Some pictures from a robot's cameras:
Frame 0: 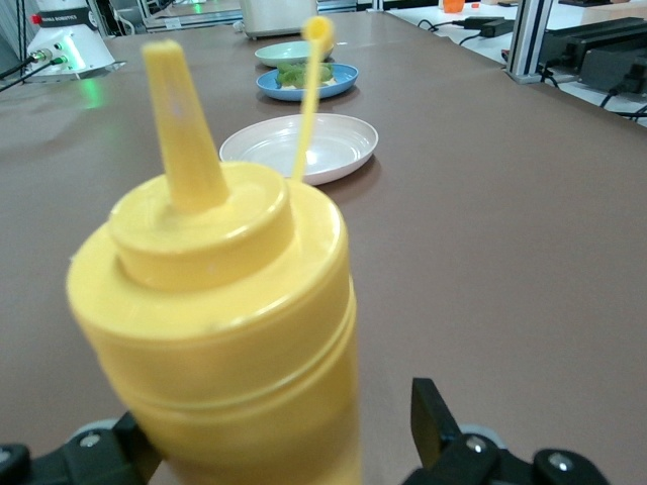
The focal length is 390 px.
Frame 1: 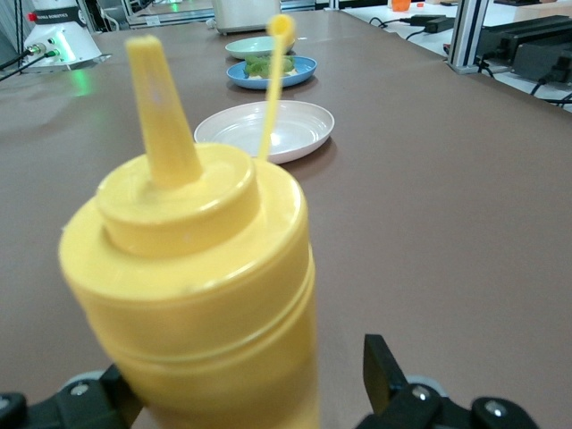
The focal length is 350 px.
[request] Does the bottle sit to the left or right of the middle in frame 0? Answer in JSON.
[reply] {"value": "left"}
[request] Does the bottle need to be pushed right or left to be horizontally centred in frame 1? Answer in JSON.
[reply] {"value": "right"}
